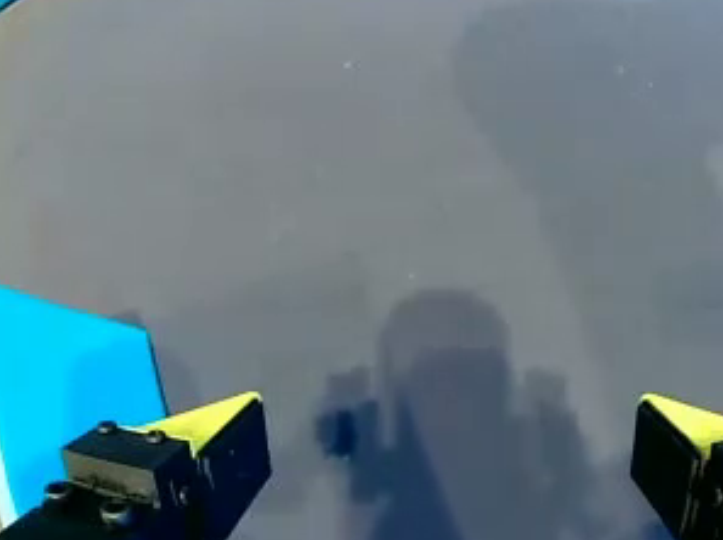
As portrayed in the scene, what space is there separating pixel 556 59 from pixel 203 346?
0.950 ft

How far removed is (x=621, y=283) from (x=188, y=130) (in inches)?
11.67

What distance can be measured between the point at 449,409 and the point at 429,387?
0.016 meters

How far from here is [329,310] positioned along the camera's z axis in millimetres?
291

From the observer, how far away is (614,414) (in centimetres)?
25.0

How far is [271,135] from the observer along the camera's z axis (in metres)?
0.323

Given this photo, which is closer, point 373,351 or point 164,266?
point 373,351

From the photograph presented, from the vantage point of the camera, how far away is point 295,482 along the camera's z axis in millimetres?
273

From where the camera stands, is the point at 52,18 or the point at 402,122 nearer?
the point at 402,122

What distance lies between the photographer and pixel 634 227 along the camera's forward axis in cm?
27.0

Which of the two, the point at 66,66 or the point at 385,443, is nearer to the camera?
the point at 385,443

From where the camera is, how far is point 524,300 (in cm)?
27.3

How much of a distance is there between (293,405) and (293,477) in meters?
0.042

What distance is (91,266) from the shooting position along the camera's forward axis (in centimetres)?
32.6

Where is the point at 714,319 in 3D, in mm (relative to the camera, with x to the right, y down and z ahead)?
(203, 35, 249)

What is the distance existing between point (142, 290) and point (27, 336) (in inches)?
4.67

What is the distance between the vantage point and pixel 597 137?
0.285 m

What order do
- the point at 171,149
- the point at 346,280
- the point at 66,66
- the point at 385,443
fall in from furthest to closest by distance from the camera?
the point at 66,66, the point at 171,149, the point at 346,280, the point at 385,443

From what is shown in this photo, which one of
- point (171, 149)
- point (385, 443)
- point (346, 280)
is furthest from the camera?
point (171, 149)

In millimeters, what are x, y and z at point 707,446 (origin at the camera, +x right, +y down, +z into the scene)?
(60, 34, 74)

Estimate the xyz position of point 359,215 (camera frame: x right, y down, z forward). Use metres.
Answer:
(-0.002, -0.032, 0.300)

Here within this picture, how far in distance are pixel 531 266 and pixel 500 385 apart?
6.9cm

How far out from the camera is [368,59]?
323mm
